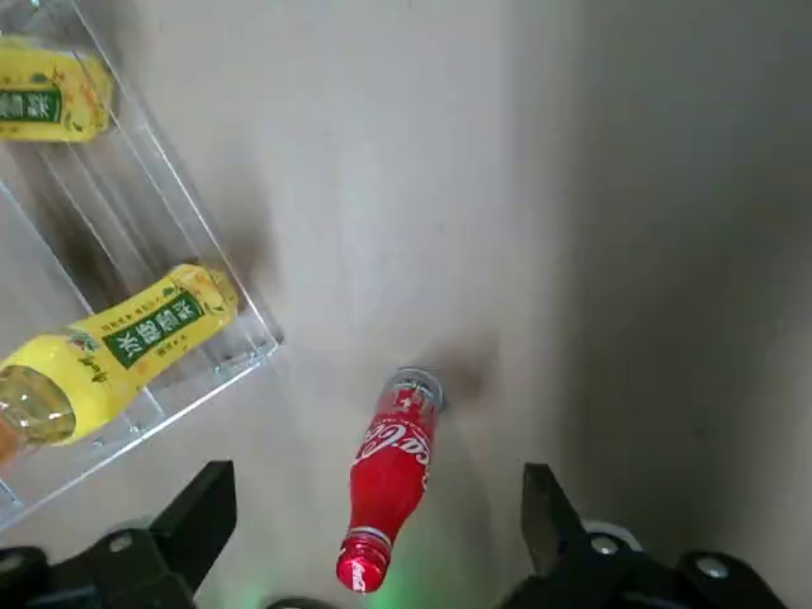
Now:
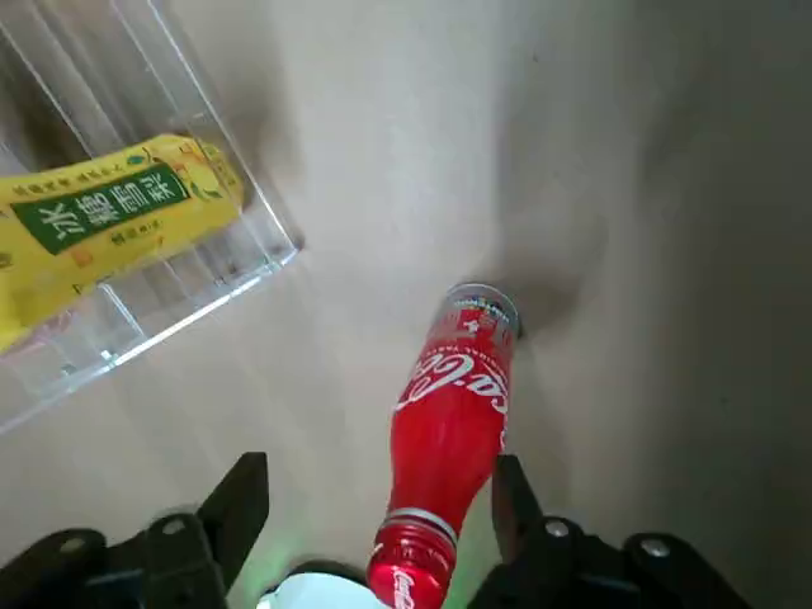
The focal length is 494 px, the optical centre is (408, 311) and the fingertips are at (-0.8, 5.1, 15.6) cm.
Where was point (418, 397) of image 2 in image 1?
[367, 455]
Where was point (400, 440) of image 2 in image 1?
[356, 484]
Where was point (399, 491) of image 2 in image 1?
[355, 516]
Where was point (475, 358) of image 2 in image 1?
[406, 426]
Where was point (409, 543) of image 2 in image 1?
[362, 546]
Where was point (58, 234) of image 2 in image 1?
[128, 353]
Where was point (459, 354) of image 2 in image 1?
[396, 424]
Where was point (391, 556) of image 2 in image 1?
[350, 555]
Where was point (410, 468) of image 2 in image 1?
[362, 501]
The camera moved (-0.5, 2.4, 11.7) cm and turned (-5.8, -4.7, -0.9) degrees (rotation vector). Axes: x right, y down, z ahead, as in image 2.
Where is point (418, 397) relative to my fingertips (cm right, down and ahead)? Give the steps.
Match in image 1: (367, 455)
Lens distortion: small, but there's too little parallax to triangulate reliably
Estimated depth ≈ 21.6 cm
Right of the camera = (x − centre x) × depth / focal length = (418 − 408) × 21.6 / 494 = 0.4 cm
Down from the camera = (y − centre y) × depth / focal length = (397 − 311) × 21.6 / 494 = 3.8 cm
From the fingertips = (right, down, depth) − fingertips = (0.4, 3.8, 21.6) − (-0.8, 5.1, 15.6) = (1.2, -1.3, 6.0) cm
If I closed now, would that point be between the fingertips? no
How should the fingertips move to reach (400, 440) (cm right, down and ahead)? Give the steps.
Match in image 1: (356, 484)
Lens distortion: small, but there's too little parallax to triangulate reliably
Estimated depth ≈ 20.9 cm
Right of the camera = (x − centre x) × depth / focal length = (400 − 408) × 20.9 / 494 = -0.3 cm
Down from the camera = (y − centre y) × depth / focal length = (440 − 311) × 20.9 / 494 = 5.5 cm
From the fingertips = (right, down, depth) − fingertips = (-0.3, 5.5, 20.9) − (-0.8, 5.1, 15.6) = (0.5, 0.4, 5.3) cm
If I closed now, would that point be between the fingertips? no
